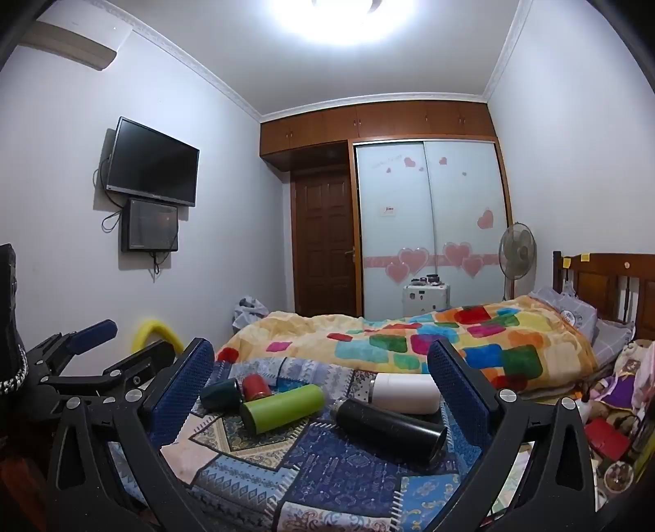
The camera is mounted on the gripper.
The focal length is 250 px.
What's the camera depth reading for the spot at pixel (344, 86), in m?
=> 2.01 metres
am i right that the spot at pixel (272, 183) is further from camera than the spot at pixel (245, 190)
=> Yes
Between the spot at pixel (416, 251) and the spot at pixel (275, 389), what's the distance, in m?
=> 1.89 metres
Between the spot at pixel (342, 121) and the spot at pixel (275, 389), which is nearer the lens?
=> The spot at pixel (275, 389)
Guess how far the spot at pixel (416, 251) is from the lens. In m, please.
=> 2.21 metres
distance the spot at pixel (272, 183) and the spot at pixel (227, 248)
In m, please.
=> 1.22 metres
